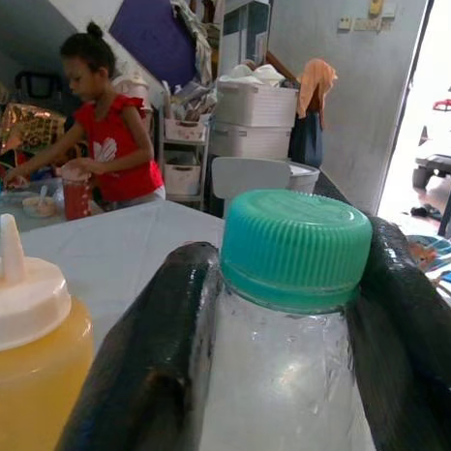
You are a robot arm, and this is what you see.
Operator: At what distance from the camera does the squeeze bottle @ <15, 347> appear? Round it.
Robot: 5 inches
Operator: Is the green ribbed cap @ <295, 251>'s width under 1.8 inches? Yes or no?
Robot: yes
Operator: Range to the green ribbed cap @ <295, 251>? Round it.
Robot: 3 inches
